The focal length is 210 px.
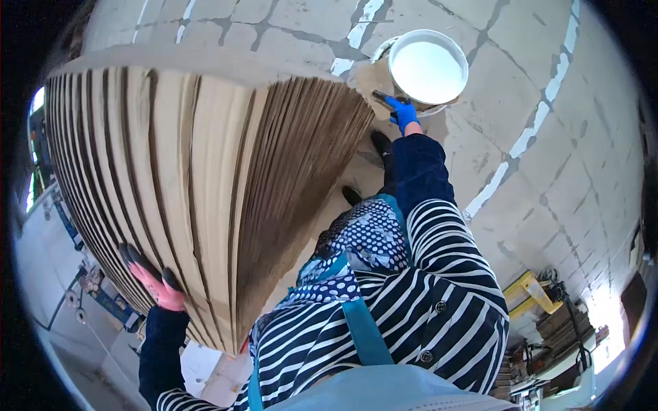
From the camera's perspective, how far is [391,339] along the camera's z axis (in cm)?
17.2

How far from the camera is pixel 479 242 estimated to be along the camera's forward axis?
1.245 meters

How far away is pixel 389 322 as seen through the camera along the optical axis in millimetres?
192

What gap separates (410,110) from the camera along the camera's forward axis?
1.685 feet

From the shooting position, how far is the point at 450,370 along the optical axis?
0.126 m

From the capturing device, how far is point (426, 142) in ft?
1.302

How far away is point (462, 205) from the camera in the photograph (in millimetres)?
1129

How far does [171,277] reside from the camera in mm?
262

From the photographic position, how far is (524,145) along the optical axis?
2.562 feet

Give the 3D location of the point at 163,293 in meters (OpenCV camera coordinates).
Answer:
(-0.303, 0.148, 0.257)

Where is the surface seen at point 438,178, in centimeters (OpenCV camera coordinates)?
(19.3, -5.9, 35.9)
